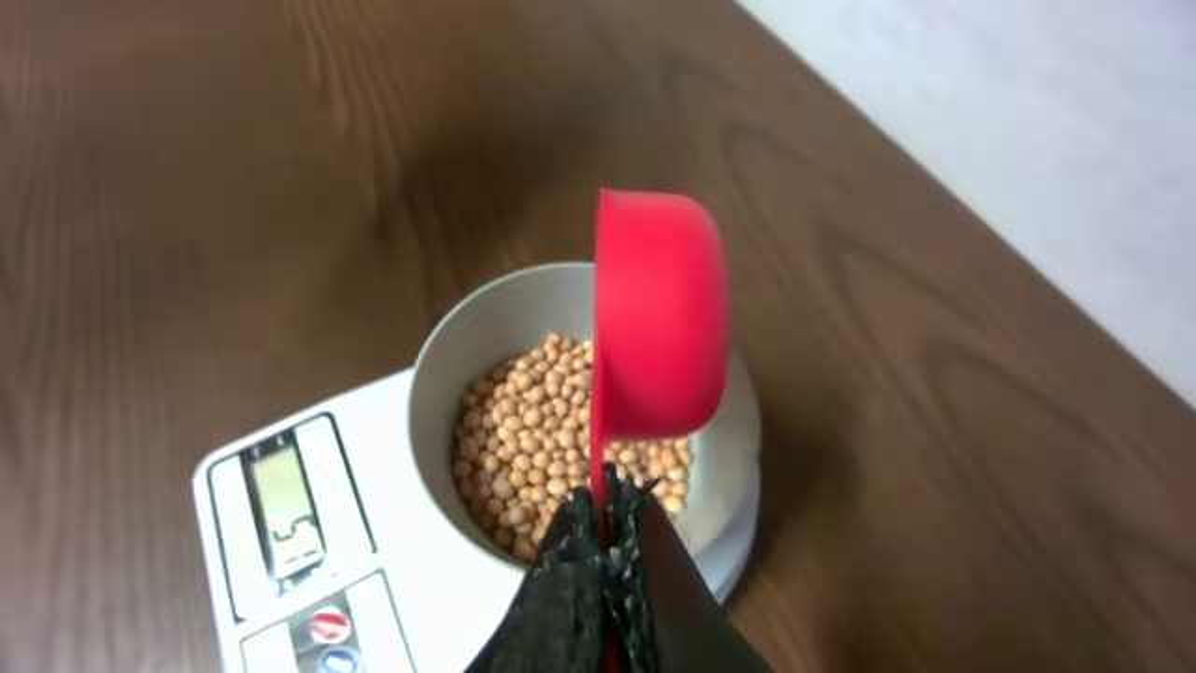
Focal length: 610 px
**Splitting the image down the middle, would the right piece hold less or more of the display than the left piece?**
less

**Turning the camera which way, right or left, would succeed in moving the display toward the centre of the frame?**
left

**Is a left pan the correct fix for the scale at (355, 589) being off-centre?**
yes

